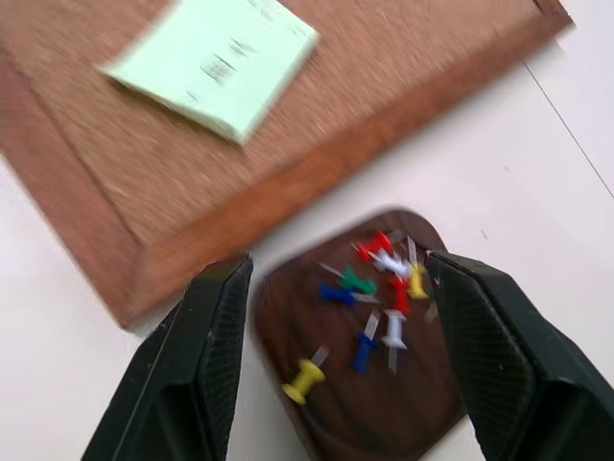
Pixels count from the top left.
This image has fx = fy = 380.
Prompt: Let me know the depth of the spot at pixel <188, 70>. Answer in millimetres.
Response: I'd say 144 millimetres.

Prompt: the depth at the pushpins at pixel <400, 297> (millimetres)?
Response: It's roughly 153 millimetres from the lens.

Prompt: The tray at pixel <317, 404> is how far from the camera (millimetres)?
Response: 134 millimetres from the camera.

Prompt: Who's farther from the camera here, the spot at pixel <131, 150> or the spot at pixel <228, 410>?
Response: The spot at pixel <131, 150> sits farther back.

